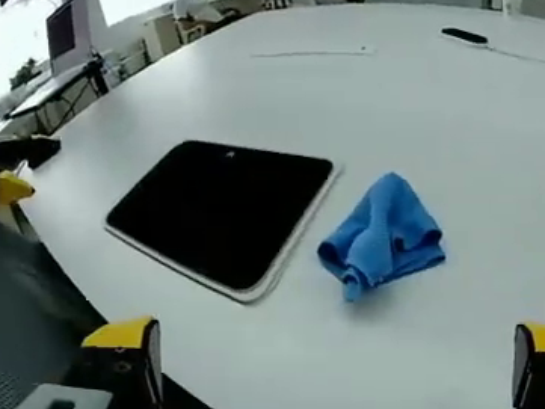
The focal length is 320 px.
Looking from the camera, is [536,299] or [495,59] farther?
[495,59]

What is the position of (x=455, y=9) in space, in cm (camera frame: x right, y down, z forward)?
(56.2, -62.1, 74.5)

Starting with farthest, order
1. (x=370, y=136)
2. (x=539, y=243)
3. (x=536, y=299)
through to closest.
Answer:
1. (x=370, y=136)
2. (x=539, y=243)
3. (x=536, y=299)

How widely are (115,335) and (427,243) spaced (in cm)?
20.0

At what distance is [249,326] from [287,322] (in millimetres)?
26

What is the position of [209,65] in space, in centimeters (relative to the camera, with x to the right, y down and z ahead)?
(-15.8, -32.2, 69.0)

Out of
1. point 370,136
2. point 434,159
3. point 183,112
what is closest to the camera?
point 434,159

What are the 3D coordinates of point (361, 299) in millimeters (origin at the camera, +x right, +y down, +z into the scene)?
(57, 64, 197)

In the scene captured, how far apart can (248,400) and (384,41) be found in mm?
655

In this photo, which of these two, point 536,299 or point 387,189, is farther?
point 387,189

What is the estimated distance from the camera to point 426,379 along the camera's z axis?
0.480 ft

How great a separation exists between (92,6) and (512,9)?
444.5 cm

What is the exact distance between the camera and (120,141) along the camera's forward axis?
0.50 m

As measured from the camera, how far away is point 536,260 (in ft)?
0.55

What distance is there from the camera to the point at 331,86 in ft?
1.44

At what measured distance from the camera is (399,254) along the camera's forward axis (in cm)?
20.8

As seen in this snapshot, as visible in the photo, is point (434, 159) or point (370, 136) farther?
point (370, 136)

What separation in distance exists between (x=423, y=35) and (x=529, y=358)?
2.294 ft

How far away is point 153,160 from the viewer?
408 mm

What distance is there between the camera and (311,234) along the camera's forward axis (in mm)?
248

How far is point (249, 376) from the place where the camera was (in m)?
0.18

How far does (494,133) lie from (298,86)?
295mm

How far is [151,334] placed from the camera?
0.10m
